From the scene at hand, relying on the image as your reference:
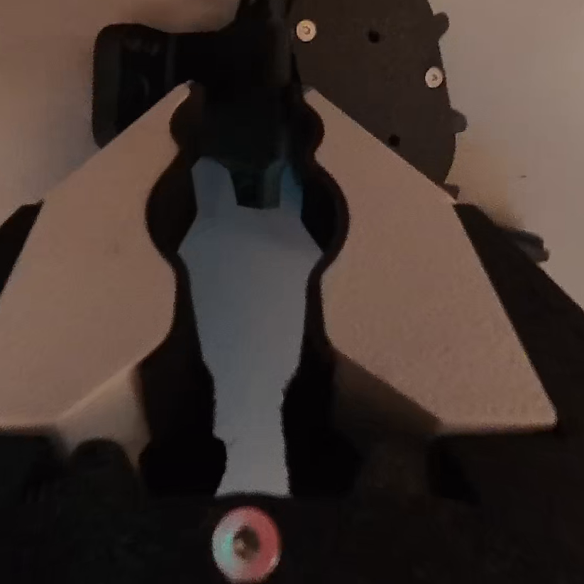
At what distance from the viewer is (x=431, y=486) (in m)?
0.073

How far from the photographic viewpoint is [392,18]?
0.495ft

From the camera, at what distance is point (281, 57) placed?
0.437ft

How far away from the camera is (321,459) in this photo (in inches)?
7.91
